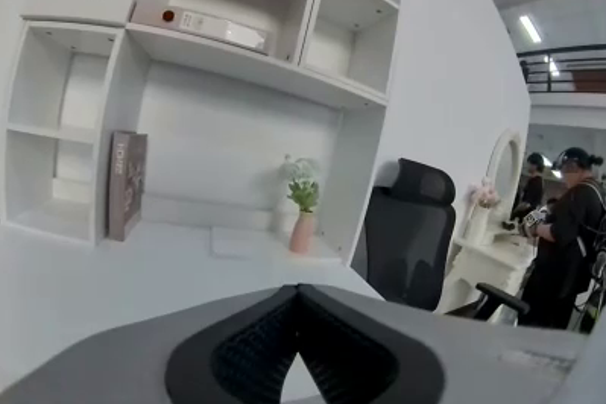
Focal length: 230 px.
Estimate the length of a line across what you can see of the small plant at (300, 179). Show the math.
True size ≈ 15.7 cm
Edge pixels: (299, 160), (303, 212)
Size in pixels = √((303 - 299)² + (212 - 160)²) = 52 px
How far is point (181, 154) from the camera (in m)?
0.692
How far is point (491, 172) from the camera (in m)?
1.374
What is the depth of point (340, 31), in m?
0.809
